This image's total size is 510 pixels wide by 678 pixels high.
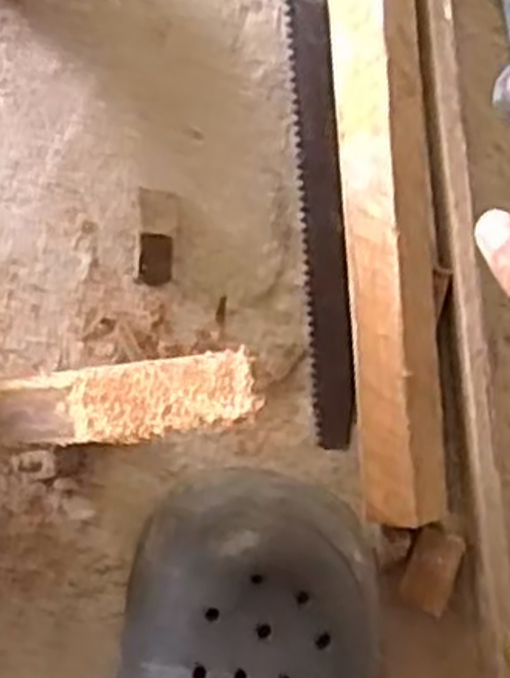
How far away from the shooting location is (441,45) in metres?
0.479

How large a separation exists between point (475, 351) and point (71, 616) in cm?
23.2

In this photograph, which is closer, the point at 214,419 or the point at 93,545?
the point at 214,419

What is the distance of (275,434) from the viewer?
508 mm

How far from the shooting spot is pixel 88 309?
1.613 feet

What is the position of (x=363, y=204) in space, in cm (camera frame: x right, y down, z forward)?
(5.1, -6.3, 47.4)

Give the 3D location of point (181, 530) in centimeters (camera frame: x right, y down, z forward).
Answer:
(-3.1, 8.2, 44.5)

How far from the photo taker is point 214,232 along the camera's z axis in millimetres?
494

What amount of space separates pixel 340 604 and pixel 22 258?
0.216m

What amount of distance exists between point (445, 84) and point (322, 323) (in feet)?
0.421

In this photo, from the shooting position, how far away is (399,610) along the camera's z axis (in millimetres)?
514

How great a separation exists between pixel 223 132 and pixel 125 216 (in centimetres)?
6.3

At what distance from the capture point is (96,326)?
0.490 meters

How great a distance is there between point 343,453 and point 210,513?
9.8 cm

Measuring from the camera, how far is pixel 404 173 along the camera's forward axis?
1.535 ft

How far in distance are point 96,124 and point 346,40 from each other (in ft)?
0.409

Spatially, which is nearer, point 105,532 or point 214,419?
point 214,419

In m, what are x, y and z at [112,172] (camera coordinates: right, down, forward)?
(-0.068, -0.080, 0.491)

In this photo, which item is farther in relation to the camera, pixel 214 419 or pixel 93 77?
pixel 93 77

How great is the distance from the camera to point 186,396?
31.9cm

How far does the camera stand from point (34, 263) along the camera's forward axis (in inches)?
19.21
